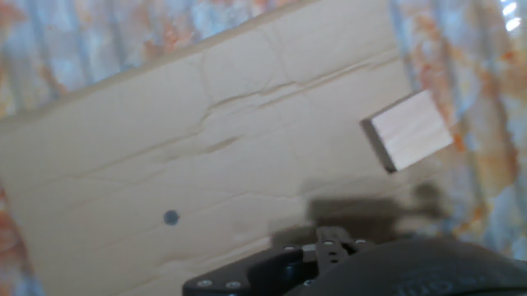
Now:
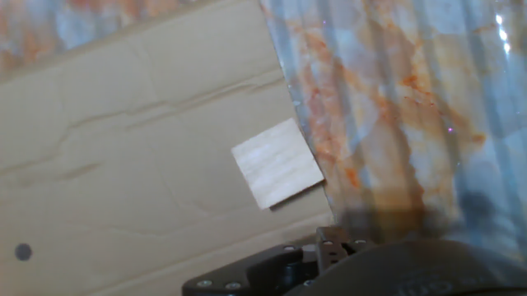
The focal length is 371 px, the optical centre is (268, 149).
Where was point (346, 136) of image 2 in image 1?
[453, 107]
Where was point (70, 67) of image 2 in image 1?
[209, 54]
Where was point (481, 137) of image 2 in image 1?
out of view
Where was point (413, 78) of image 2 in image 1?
[511, 54]
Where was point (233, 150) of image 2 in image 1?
[373, 120]
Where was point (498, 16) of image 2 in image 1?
out of view
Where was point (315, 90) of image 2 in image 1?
[426, 66]
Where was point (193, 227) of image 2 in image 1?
[322, 189]
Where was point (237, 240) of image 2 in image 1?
[360, 199]
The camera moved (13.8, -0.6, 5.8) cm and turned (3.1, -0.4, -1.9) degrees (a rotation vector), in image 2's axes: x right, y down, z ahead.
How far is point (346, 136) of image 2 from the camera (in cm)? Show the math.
Same point in image 1: (453, 107)
Lens distortion: small
Corrected for the turn = (453, 107) rotated by (-3.1, 0.4, 1.9) degrees = (456, 133)
Disparity in x = 456 - 346 = 110 px
Pixels from centre = 456 - 268 = 188 px
Depth = (focal length * move right - pixels from centre * move ahead) / disparity = (371 * 13.8 - 188 * 5.8) / 110 = (5119.8 - 1090.4) / 110 = 4029.4 / 110 = 36.6 cm
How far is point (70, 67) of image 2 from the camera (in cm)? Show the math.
Same point in image 1: (209, 54)
Lens distortion: small
Corrected for the turn = (209, 54) rotated by (-3.1, 0.4, 1.9) degrees = (215, 73)
Disparity in x = 215 - 70 = 145 px
Pixels from centre = 215 - 268 = -53 px
Depth = (focal length * move right - pixels from centre * move ahead) / disparity = (371 * 13.8 - (-53) * 5.8) / 145 = (5119.8 - (-307.4)) / 145 = 5427.2 / 145 = 37.4 cm
